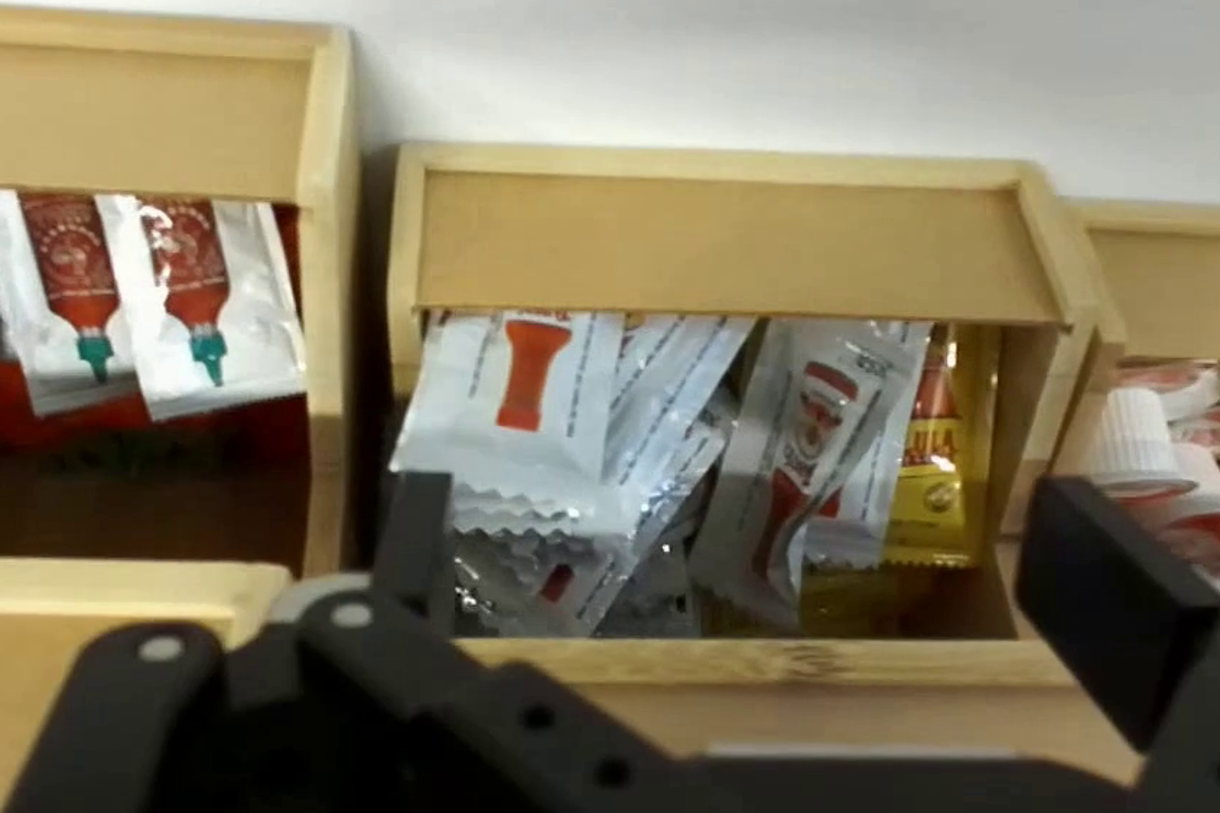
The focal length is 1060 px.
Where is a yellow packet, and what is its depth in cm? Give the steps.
Position in the image: (937, 506)
Edge pixels: (932, 565), (950, 324)
Apparent size = √((950 − 932)² + (565 − 324)²) = 242 px
Physical size ≈ 6.5 cm
Distance = focal length × physical size / apparent size = 1060 × 6.5 / 242 = 28.5 cm
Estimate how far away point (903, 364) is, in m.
0.264
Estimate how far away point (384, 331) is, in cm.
26.9
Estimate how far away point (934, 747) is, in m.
0.198
